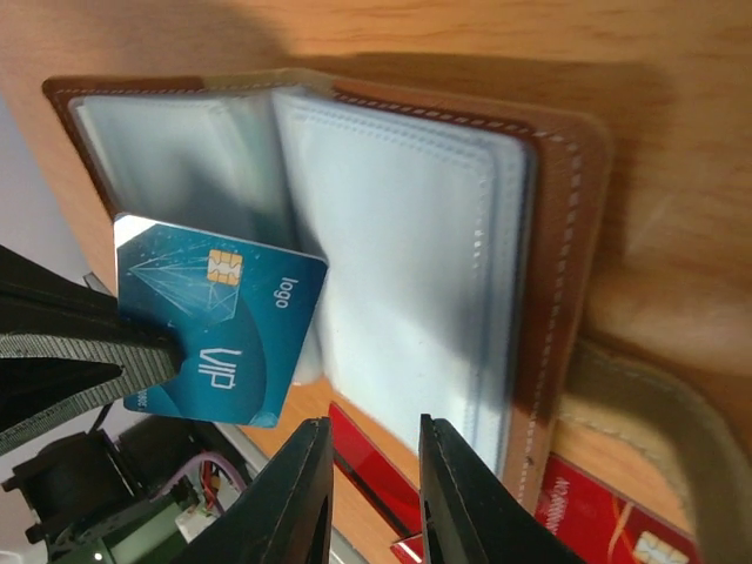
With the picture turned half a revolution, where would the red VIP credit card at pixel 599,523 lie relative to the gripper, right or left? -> Left.
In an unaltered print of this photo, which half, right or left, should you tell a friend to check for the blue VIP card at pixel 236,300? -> Left.
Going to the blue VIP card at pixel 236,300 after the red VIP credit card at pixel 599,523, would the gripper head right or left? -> Left.
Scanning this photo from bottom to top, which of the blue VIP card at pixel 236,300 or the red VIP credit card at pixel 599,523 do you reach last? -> The blue VIP card.
